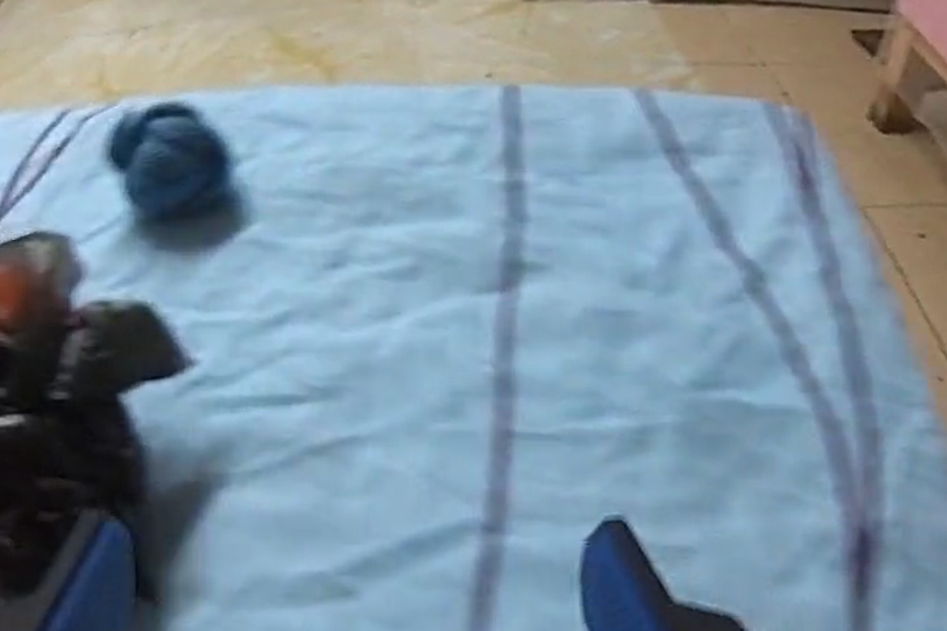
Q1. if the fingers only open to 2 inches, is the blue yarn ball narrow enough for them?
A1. Yes.

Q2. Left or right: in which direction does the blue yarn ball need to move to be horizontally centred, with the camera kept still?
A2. Right.

